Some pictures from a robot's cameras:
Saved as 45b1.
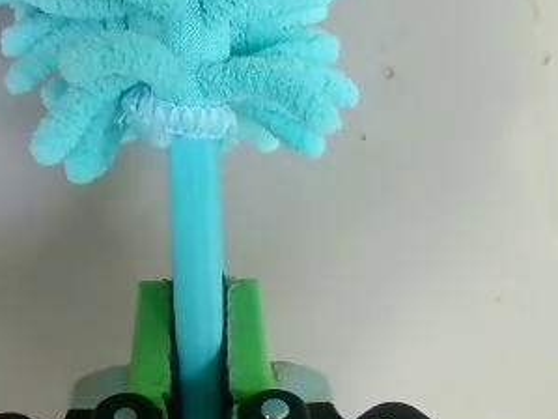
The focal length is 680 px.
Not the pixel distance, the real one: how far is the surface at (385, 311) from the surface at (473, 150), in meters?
roughly 0.073 metres
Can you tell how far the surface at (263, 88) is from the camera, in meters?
roughly 0.127 metres
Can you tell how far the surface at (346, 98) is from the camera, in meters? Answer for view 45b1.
roughly 0.137 metres
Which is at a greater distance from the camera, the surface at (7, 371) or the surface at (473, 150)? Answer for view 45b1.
the surface at (473, 150)
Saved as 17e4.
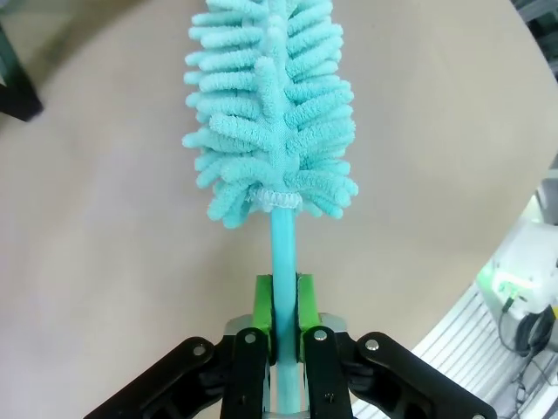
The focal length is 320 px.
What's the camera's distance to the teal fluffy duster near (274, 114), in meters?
roughly 0.114 metres
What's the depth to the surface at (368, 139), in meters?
roughly 0.276 metres
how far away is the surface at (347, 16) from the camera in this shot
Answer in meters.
roughly 0.265 metres
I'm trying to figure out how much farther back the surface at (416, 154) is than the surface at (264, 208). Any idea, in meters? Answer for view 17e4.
roughly 0.166 metres
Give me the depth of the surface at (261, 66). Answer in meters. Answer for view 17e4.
roughly 0.107 metres
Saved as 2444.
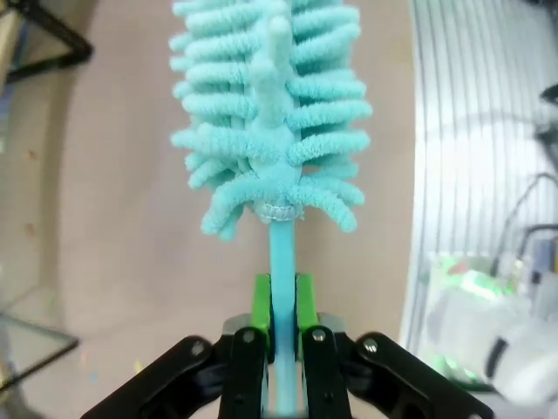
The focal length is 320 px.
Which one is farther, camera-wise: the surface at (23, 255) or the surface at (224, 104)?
the surface at (23, 255)
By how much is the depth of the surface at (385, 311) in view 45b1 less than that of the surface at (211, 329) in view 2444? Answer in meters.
0.086 metres
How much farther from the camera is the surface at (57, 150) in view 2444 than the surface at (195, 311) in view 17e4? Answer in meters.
0.093 metres
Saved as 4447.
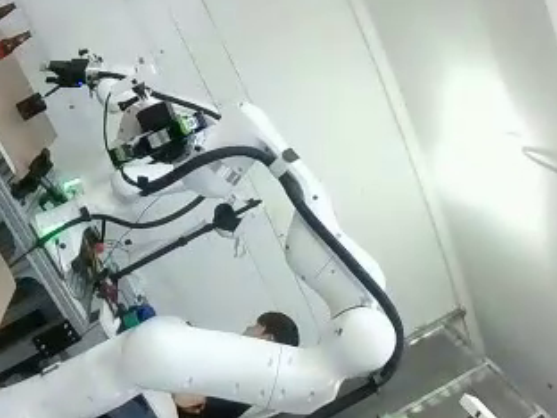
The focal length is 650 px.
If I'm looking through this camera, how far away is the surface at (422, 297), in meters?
roughly 4.301 metres
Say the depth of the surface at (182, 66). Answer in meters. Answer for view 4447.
roughly 3.579 metres
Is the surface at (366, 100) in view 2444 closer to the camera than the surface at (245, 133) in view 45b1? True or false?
false
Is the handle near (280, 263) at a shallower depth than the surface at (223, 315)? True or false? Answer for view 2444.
true
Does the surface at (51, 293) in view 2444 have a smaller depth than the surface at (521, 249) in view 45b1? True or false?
false
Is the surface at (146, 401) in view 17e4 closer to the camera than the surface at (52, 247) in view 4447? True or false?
true
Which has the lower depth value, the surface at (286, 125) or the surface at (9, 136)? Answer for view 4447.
the surface at (9, 136)
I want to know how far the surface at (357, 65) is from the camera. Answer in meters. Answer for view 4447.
roughly 3.774 metres
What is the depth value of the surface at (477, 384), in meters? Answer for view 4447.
roughly 3.767 metres
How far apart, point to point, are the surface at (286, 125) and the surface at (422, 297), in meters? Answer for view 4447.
roughly 1.502 metres
